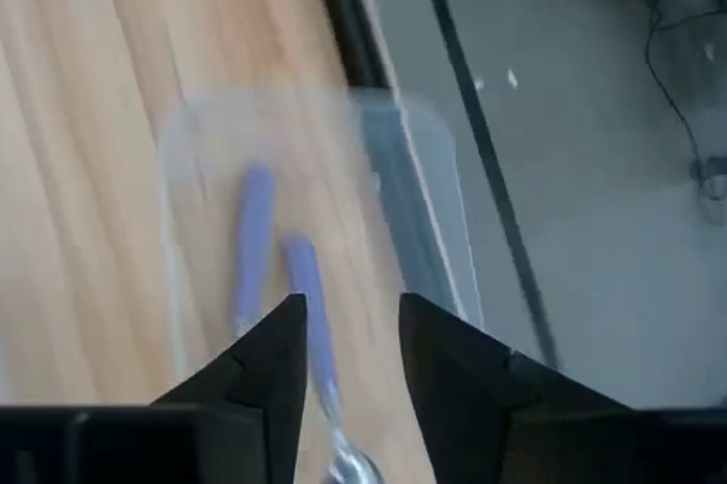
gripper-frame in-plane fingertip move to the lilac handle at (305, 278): 0.02m left; 0.06m down.
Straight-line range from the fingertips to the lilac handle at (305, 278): 0.16m.
